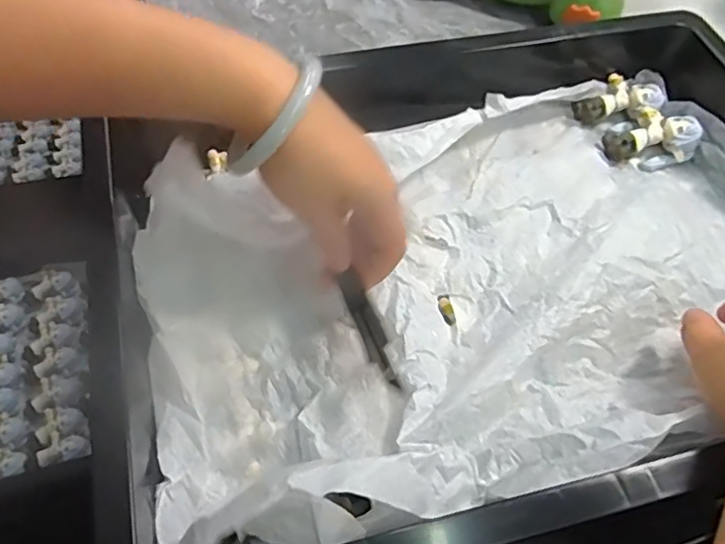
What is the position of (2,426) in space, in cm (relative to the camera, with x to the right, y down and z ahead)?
(-39.9, 17.1, 61.0)

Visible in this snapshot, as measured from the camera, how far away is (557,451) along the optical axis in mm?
277

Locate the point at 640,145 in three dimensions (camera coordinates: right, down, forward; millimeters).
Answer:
(198, -90, 428)

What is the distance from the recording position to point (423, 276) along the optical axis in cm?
36.7

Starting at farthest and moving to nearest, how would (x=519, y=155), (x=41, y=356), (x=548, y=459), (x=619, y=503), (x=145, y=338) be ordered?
(x=41, y=356)
(x=519, y=155)
(x=145, y=338)
(x=548, y=459)
(x=619, y=503)

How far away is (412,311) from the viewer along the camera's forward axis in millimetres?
347

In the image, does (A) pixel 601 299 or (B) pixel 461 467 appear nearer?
(B) pixel 461 467

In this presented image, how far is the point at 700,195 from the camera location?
429mm

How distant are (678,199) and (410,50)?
21.4cm

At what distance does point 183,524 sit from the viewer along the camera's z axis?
0.260 m

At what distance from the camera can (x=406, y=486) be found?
0.812 feet

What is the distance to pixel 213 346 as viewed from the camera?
12.94 inches

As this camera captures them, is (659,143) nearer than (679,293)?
No

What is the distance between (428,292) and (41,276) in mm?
573

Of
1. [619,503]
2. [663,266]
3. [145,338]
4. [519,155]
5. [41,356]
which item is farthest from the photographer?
[41,356]

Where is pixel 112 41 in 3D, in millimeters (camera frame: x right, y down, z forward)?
(-106, -97, 236)

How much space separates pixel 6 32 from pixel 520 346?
28.2 centimetres

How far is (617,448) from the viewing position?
0.884 feet

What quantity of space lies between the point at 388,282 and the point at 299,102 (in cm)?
13.7

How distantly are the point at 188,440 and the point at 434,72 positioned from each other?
309 mm

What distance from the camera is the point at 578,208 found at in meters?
0.395

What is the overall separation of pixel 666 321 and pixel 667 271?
0.098ft

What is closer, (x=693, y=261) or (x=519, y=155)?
(x=693, y=261)
